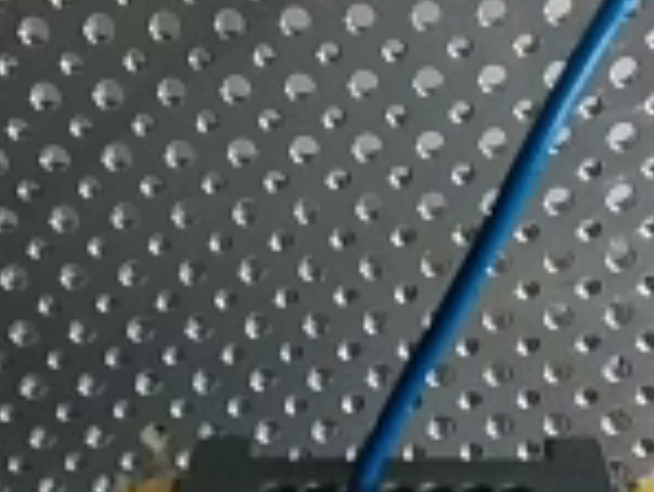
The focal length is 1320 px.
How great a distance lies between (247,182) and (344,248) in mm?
38

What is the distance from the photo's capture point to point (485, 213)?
423mm

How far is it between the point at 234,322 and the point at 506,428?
0.101 metres

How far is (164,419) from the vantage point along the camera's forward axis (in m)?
0.457

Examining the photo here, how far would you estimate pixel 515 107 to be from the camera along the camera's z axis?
0.412m

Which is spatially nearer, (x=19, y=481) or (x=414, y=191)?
(x=414, y=191)

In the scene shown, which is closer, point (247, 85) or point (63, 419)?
point (247, 85)

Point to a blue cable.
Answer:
(542, 142)

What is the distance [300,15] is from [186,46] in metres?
0.036

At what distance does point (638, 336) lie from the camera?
1.426ft

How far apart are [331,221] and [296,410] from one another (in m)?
0.071

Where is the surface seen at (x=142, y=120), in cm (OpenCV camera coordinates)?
(-5.8, -3.9, 42.4)

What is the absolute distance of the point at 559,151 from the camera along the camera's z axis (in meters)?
0.416

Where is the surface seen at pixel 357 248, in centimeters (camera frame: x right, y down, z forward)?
(1.0, 0.1, 43.1)

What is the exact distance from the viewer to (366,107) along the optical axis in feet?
1.362

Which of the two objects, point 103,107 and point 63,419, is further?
point 63,419

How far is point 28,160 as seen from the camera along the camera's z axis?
42.9 centimetres

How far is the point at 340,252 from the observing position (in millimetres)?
432
